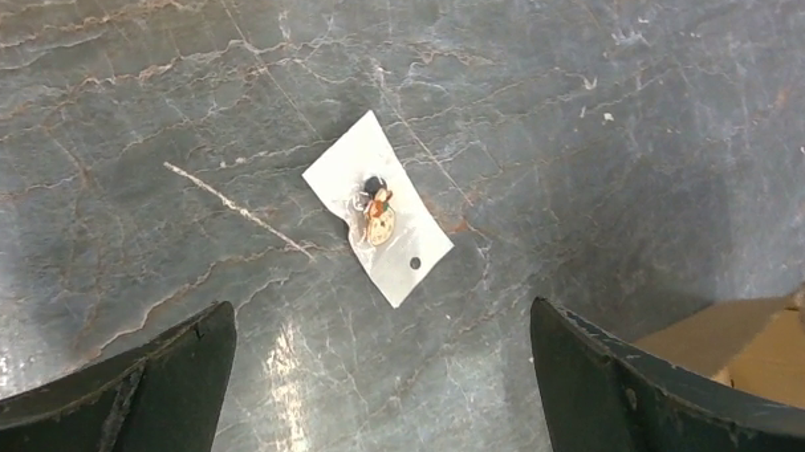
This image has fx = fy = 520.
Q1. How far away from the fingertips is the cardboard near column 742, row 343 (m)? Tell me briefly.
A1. 0.245 metres from the fingertips.

